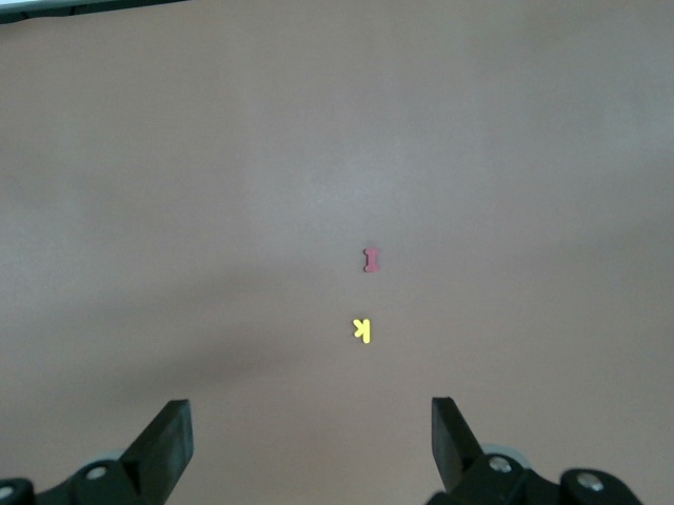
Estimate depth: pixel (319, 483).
567 millimetres
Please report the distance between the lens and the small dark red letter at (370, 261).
551 millimetres
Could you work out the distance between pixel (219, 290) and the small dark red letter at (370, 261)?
202 millimetres
